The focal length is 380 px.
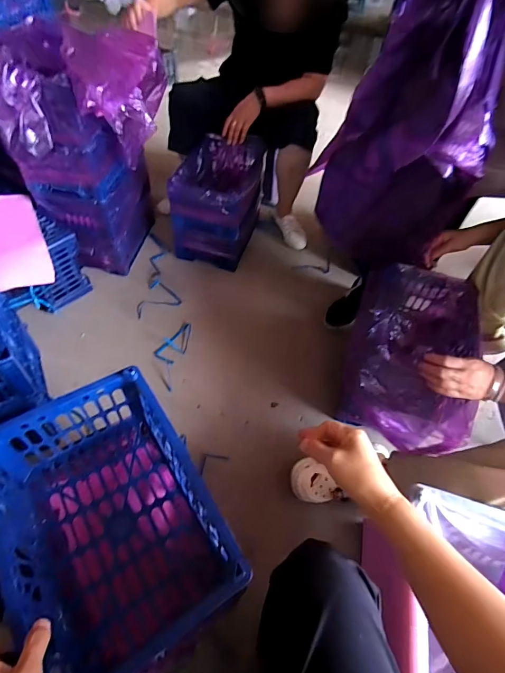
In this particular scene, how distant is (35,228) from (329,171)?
818 mm

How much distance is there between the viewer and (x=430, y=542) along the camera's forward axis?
1.158 ft

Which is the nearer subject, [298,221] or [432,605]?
[432,605]

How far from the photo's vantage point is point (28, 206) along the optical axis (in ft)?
3.701

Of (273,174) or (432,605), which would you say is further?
(273,174)

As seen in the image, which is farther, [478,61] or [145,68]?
[145,68]

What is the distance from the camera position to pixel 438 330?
0.936 metres

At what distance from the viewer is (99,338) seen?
1.183 m

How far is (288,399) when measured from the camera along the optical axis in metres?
1.089

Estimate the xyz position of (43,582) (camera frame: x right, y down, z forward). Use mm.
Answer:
(-272, 320, 492)

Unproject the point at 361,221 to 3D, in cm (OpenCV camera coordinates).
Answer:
(29.1, -30.8, 101.0)

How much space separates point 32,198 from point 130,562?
1.035 m

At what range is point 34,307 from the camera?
1.138m

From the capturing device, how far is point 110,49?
2.710ft

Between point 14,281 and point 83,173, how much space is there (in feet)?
1.139

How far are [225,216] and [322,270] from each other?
1.420 feet

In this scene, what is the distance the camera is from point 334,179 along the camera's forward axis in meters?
0.948

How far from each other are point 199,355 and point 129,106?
0.660m

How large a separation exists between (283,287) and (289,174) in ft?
1.283

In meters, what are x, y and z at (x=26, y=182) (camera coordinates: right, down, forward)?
(-0.628, -0.428, 1.053)

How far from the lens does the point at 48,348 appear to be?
1138 millimetres

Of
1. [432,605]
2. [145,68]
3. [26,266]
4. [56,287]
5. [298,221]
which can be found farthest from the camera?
[298,221]

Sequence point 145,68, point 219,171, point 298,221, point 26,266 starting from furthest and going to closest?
point 298,221, point 219,171, point 26,266, point 145,68
